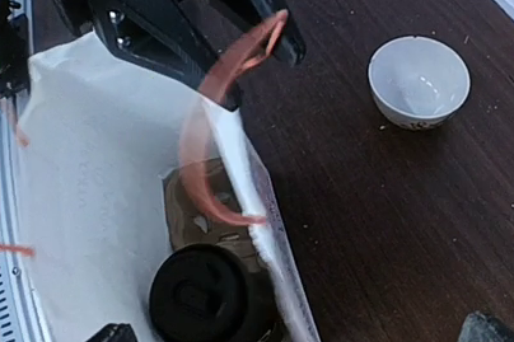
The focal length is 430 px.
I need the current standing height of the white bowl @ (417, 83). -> 64 mm
